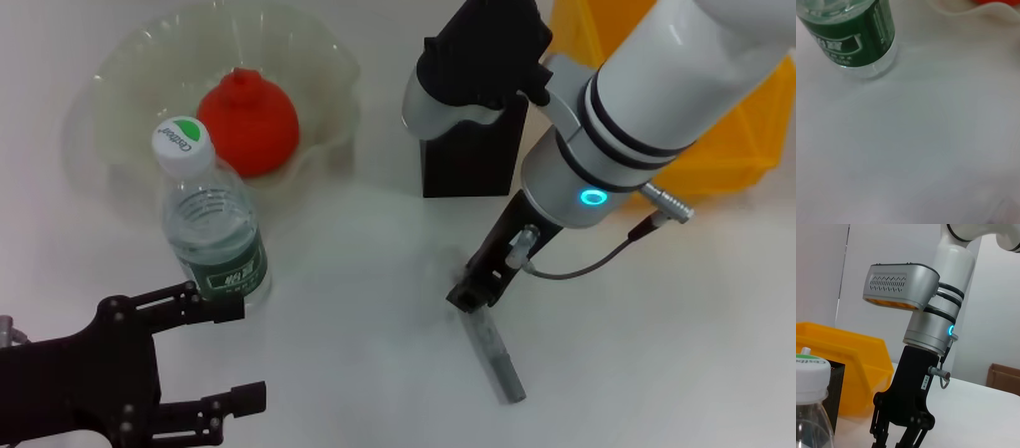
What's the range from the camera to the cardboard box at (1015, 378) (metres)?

2.51

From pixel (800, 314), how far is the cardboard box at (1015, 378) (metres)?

2.17

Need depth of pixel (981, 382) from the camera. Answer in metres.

2.84

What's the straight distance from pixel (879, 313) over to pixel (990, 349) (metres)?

2.04

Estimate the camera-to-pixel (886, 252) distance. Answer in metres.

0.91

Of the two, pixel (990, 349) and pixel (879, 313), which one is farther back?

pixel (990, 349)

